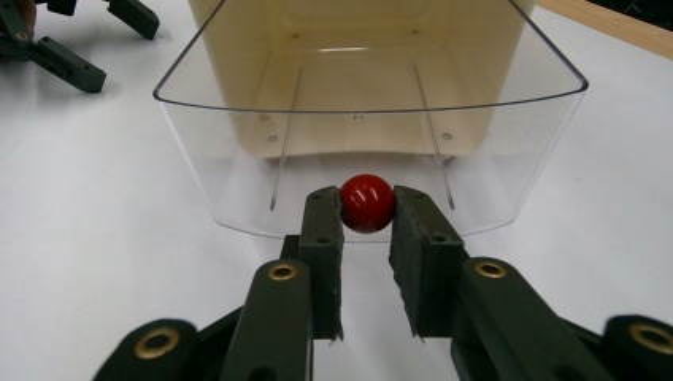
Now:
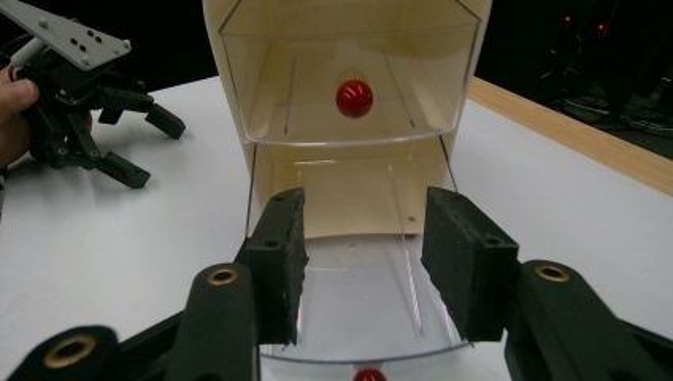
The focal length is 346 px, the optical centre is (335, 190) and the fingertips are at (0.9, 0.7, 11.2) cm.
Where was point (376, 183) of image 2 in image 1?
[398, 83]
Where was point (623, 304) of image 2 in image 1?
out of view
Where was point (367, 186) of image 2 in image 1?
[385, 87]
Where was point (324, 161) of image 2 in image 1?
[327, 49]
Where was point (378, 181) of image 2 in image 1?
[400, 81]
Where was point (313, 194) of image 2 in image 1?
[317, 100]
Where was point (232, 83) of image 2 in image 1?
out of view
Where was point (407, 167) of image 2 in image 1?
[435, 61]
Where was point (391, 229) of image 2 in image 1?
[421, 148]
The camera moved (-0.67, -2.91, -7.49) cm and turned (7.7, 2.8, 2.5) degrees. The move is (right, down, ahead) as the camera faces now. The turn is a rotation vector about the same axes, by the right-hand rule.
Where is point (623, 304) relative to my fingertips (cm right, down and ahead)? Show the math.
Same point in image 1: out of view, so can't triangulate
Estimated depth ≈ 22.8 cm
Right of the camera ≈ 19.1 cm
Down from the camera ≈ 7.6 cm
Offset = (right, down, depth) − fingertips = (19.1, 7.6, 22.8) − (0.9, 0.7, 11.2) = (18.2, 6.9, 11.6) cm
If I closed now, would that point be between the fingertips? no
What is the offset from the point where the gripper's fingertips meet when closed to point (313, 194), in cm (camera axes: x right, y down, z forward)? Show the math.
Same point in image 1: (317, 100)
Lens distortion: small
Without the rotation = (317, 100) rotated by (-7.7, -2.8, -2.5) degrees = (298, 149)
Parallax in y = 149 − 194 = -45 px
Pixels from centre = 149 − 190 = -41 px
Depth = (focal length × move down − pixels from centre × move ahead) / parallax = (346 × (-2.91) − (-41) × (-7.49)) / (-45) = (-1006.86 − 307.09) / (-45) = -1313.95 / (-45) = 29.2 cm
Right of the camera = (x − centre x) × depth / focal length = (313 − 335) × 29.2 / 346 = -1.9 cm
Down from the camera = (y − centre y) × depth / focal length = (194 − 190) × 29.2 / 346 = 0.3 cm
Offset = (right, down, depth) − fingertips = (-1.9, 0.3, 29.2) − (0.9, 0.7, 11.2) = (-2.8, -0.4, 18.0) cm
If I closed now, would that point be between the fingertips? no
